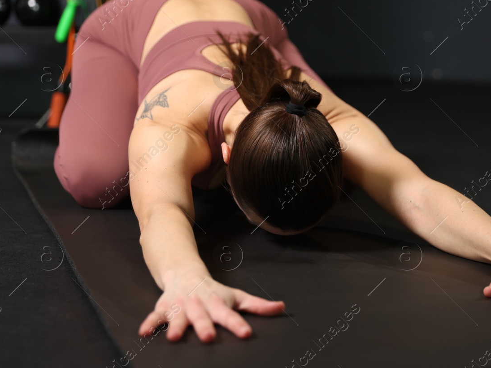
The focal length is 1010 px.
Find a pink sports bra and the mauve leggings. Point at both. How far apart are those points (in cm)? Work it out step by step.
Pink sports bra: at (191, 59), depth ≈ 200.5 cm
Mauve leggings: at (97, 125), depth ≈ 217.1 cm
Gap across the image ≈ 25.7 cm
Depth gap = 217.1 - 200.5 = 16.6 cm
Total distance = sqrt(gap across the image^2 + depth gap^2) = sqrt(25.7^2 + 16.6^2) = 30.6 cm
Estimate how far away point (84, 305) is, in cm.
166.1
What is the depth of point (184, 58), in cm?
201.9
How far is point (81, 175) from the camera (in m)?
2.088
